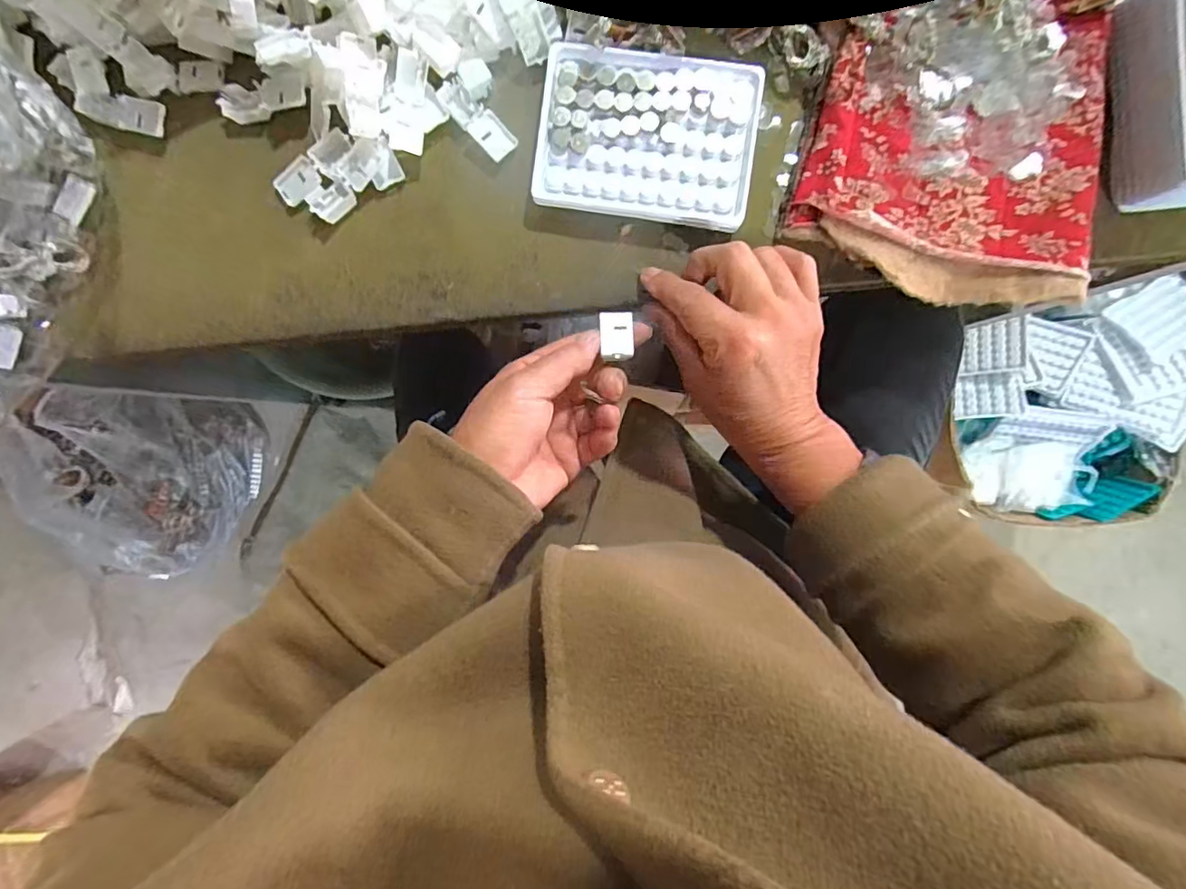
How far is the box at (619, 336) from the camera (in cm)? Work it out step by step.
Endpoints: (616, 311), (616, 362)
True size ≈ 3.0 cm
Size in the image = 362 − 311 = 51 px
Focal length ≈ 540 px
Distance from the camera = focal length × true size ÷ size in the image = 540 × 3.0 ÷ 51 = 31.8 cm
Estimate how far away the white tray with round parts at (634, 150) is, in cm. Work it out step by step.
Endpoints: (539, 122), (754, 150)
True size ≈ 13.1 cm
Size in the image = √((754 − 539)² + (150 − 122)²) = 217 px
Distance from the camera = focal length × true size ÷ size in the image = 540 × 13.1 ÷ 217 = 32.6 cm
